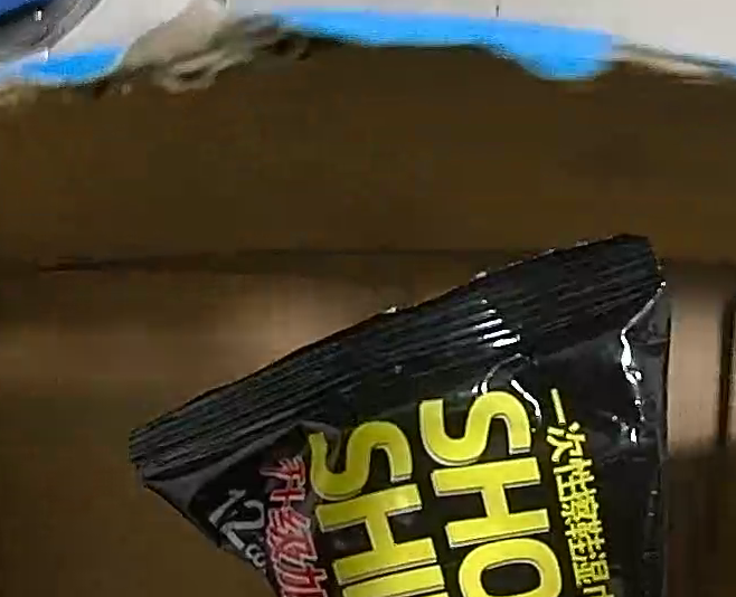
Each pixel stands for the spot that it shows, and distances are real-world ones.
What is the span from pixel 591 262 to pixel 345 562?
5.5 centimetres

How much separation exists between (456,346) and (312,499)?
30 millimetres

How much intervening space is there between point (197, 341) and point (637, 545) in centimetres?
11.5

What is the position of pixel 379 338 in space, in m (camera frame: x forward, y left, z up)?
(0.096, -0.002, -0.006)

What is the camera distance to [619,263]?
0.092 metres

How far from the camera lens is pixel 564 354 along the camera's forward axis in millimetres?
90

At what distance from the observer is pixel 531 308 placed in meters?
0.092

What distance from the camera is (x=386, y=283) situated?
166 millimetres

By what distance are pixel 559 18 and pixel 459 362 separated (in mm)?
961

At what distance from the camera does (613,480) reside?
0.087 metres

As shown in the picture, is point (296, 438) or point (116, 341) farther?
point (116, 341)

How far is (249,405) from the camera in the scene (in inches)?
3.98

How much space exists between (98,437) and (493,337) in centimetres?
11.8

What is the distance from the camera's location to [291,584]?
9.4 centimetres

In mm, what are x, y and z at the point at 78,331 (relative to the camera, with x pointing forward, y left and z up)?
(167, 75, -6)

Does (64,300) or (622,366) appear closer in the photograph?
(622,366)

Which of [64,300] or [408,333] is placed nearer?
[408,333]

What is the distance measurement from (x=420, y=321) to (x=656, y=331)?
33 mm

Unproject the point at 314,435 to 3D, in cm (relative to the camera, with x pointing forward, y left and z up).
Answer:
(9.5, 0.8, -1.9)

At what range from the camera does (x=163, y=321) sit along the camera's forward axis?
0.545 feet

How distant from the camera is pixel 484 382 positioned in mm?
90
